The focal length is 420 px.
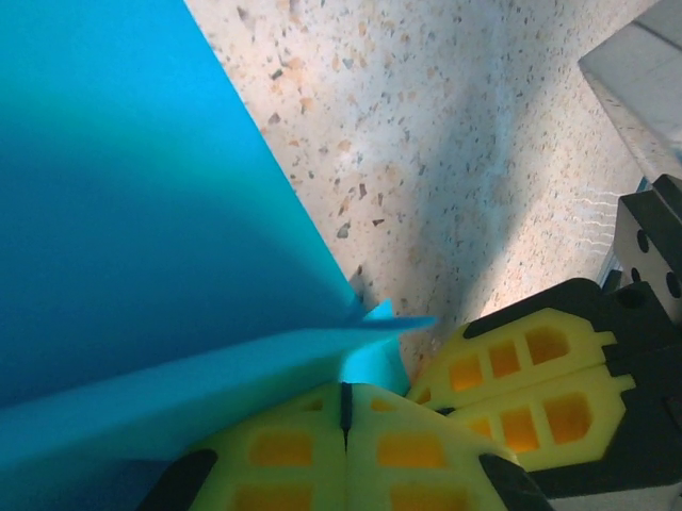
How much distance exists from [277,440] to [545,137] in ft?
0.542

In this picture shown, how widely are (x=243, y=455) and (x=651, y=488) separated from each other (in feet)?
0.245

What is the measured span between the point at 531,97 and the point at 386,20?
92 mm

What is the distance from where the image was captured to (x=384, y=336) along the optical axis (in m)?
0.100

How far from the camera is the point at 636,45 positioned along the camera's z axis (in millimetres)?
65

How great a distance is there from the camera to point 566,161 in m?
0.207

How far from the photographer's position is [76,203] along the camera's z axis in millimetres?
49

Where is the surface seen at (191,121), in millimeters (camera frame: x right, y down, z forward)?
(-21, -19, 58)

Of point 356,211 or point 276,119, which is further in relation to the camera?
point 356,211

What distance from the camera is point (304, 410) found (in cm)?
7.7

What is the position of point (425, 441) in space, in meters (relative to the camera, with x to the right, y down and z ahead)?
(0.014, 0.032, 0.070)

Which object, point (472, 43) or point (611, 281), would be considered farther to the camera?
point (611, 281)

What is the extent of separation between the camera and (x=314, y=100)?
2.94 inches

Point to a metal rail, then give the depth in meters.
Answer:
[640,85], 0.061 meters

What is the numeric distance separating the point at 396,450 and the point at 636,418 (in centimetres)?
5.3

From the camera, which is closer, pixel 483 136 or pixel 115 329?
pixel 115 329

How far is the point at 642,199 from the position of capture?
0.379 ft

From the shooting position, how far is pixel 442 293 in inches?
5.22
